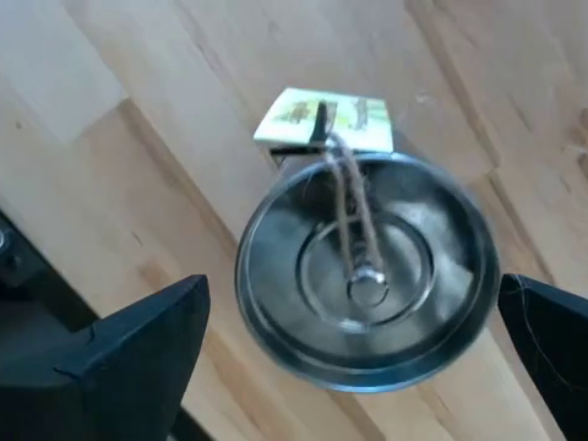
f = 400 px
<question>Work out which of the surface at [542, 142] and the silvery candle tin near [365, 266] is closer to the camera.</question>
<answer>silvery candle tin near [365, 266]</answer>
<question>What depth would a depth sensor at the camera report for the surface at [328, 120]? Measure in centimeters. Leave out the unit.</question>
<answer>10.9</answer>
<question>Is the gap between the camera and the surface at [556, 228] smaller than 10 cm?</question>
<answer>no</answer>
<question>Distance of the surface at [532, 305] from the lens? Measure in centimeters. Leave out the unit.</question>
<answer>8.8</answer>
